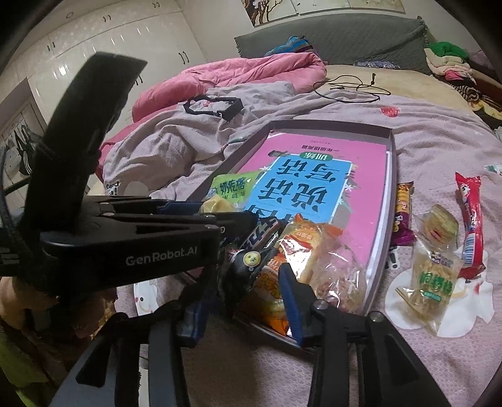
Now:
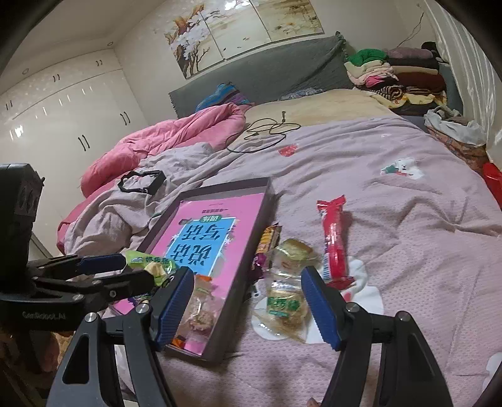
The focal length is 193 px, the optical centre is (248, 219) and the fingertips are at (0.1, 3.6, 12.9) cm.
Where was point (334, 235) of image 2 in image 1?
[478, 216]
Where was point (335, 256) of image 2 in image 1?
[480, 239]
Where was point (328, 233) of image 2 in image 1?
[473, 212]
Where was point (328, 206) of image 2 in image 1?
[469, 182]
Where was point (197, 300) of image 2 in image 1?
[335, 259]
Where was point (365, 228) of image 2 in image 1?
[486, 218]
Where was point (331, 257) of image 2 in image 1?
[477, 239]
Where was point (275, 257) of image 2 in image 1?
[414, 222]
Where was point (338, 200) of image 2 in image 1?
[476, 180]
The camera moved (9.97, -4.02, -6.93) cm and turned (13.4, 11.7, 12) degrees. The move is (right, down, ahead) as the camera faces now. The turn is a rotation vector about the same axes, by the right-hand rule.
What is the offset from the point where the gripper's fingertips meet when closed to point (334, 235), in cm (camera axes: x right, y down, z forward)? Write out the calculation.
Match in image 1: (478, 216)
Lens distortion: too large to triangulate
Depth ≈ 19.1 cm
Right of the camera ≈ 9.2 cm
Down from the camera ≈ 1.8 cm
From the fingertips = (right, down, depth) - fingertips = (9.2, 1.8, 19.1) - (0.1, 3.6, 12.9) = (9.1, -1.8, 6.2) cm
Between the fingers? no
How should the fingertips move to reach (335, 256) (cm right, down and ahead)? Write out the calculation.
Match in image 1: (480, 239)
Lens distortion: too large to triangulate
Depth ≈ 17.9 cm
Right of the camera ≈ 8.8 cm
Down from the camera ≈ 3.8 cm
From the fingertips = (right, down, depth) - fingertips = (8.8, 3.8, 17.9) - (0.1, 3.6, 12.9) = (8.7, 0.2, 5.0) cm
Between the fingers? no
